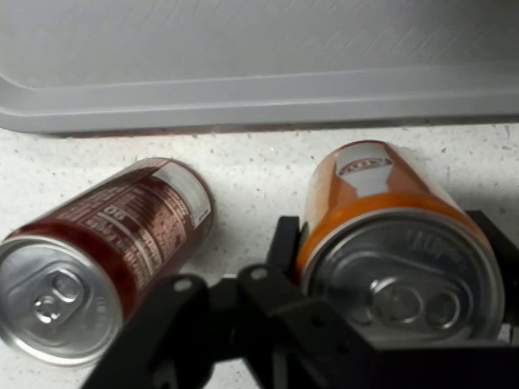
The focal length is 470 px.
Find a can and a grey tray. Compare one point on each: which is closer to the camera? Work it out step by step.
Can: pixel (75, 265), depth ≈ 16.0 cm
Grey tray: pixel (69, 46), depth ≈ 24.0 cm
Depths: 16.0 < 24.0
Answer: can
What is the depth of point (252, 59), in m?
0.23
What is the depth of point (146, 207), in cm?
19.8
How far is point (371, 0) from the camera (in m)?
0.21
